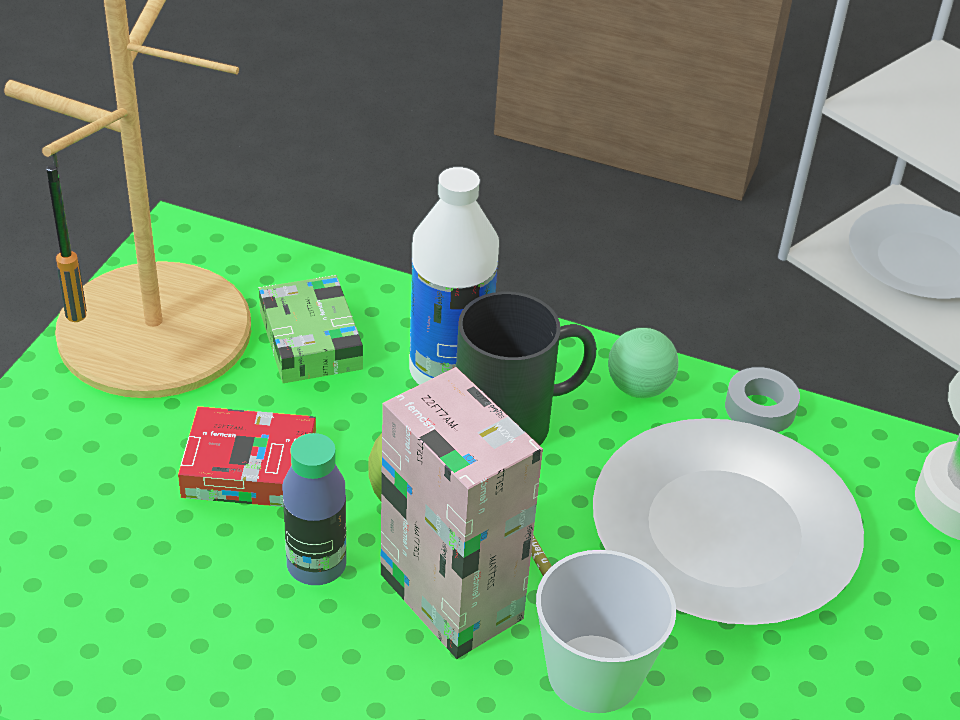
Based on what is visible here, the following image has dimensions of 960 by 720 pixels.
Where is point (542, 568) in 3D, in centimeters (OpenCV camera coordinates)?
(4.5, 15.1, 114.3)

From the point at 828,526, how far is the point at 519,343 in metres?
0.275

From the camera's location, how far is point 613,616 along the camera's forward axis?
3.587 feet

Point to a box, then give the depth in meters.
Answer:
[457, 509], 0.993 meters

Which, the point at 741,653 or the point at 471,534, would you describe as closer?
the point at 471,534

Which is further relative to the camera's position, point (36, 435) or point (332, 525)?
point (36, 435)

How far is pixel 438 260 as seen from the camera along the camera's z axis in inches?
46.76

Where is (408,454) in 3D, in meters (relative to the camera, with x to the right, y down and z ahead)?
(-0.046, 0.061, 1.019)

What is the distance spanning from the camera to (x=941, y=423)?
7.161 feet

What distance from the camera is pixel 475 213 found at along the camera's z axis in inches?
46.57

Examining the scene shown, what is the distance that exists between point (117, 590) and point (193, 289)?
311mm

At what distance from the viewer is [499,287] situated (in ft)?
7.693

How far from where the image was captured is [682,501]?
3.943 feet

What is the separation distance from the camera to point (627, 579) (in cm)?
107.3

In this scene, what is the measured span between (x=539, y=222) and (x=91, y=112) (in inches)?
53.07

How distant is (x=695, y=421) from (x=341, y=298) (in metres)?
0.309

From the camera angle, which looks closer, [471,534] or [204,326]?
[471,534]

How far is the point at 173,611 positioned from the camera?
1.108m
